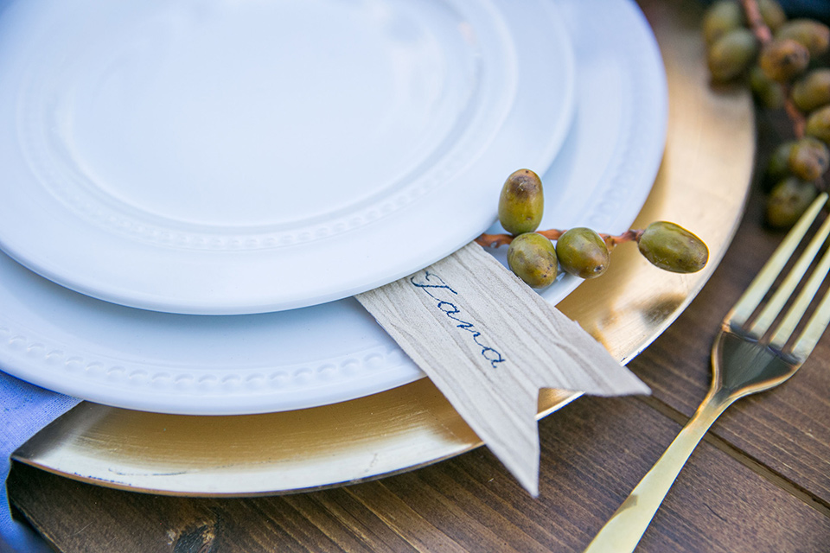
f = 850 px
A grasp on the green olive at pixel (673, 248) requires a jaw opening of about 1.5 cm.
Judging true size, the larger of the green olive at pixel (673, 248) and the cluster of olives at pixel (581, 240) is the cluster of olives.
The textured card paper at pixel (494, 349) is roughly 4.2 cm across.
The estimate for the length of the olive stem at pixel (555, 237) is 5.5 cm.
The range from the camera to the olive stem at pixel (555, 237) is 27.9 cm.
